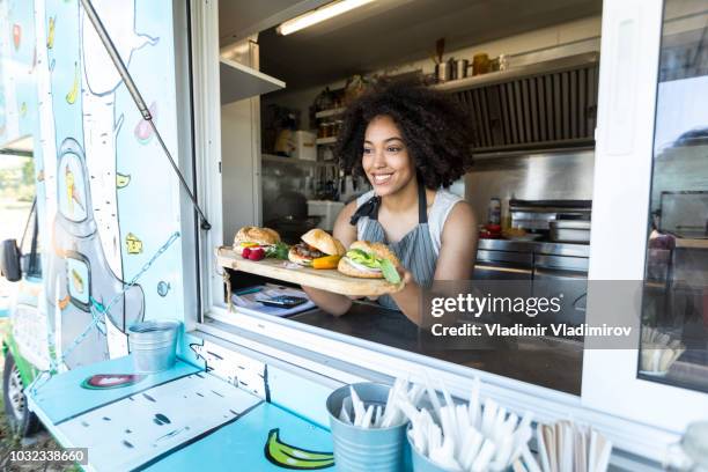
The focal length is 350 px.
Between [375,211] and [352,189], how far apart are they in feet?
8.49

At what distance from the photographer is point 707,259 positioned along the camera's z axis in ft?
4.36

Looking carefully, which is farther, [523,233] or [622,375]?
[523,233]

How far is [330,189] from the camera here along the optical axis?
4.21 m

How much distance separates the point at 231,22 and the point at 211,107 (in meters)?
0.62

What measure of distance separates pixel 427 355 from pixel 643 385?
0.49 metres

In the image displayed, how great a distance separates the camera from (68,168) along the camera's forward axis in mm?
2154

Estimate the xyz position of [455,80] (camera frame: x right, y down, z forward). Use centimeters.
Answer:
(94, -144, 327)

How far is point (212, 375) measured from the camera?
49.3 inches

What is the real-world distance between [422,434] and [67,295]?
2656mm

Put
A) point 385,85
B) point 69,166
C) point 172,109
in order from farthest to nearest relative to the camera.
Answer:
point 69,166 → point 385,85 → point 172,109

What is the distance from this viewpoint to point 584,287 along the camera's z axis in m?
2.76

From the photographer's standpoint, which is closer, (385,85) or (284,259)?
(284,259)

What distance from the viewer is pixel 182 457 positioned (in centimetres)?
84

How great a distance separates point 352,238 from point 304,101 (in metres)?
3.55

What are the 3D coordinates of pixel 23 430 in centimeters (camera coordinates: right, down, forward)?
(-256, 151, 274)

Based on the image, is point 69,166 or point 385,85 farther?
point 69,166

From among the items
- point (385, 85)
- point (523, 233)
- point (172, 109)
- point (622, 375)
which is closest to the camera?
point (622, 375)

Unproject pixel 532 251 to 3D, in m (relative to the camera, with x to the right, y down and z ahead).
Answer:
(1.51, 0.13, 2.99)

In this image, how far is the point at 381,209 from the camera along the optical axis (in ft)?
5.86

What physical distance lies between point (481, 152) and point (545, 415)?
3.46 m

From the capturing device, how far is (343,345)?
1.05 m

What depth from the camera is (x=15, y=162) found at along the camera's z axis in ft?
19.8
